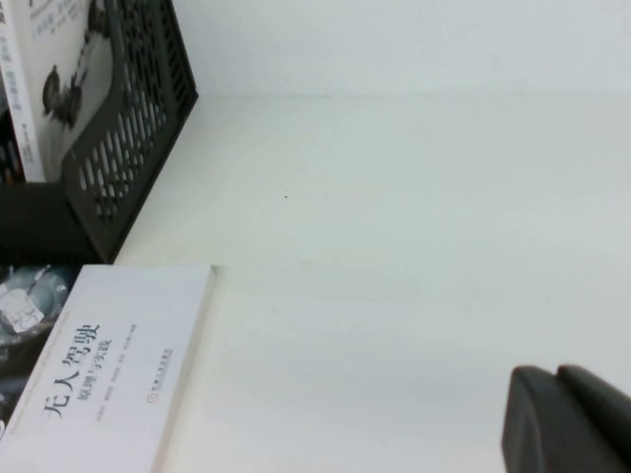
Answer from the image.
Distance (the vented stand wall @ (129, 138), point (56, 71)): 8.4 cm
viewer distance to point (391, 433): 36.9 cm
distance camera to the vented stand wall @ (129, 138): 52.0 cm
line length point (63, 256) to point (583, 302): 39.2 cm
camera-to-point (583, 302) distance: 42.1 cm
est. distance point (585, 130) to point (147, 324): 41.6 cm
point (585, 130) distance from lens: 54.7 cm
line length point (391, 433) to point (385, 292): 11.1 cm
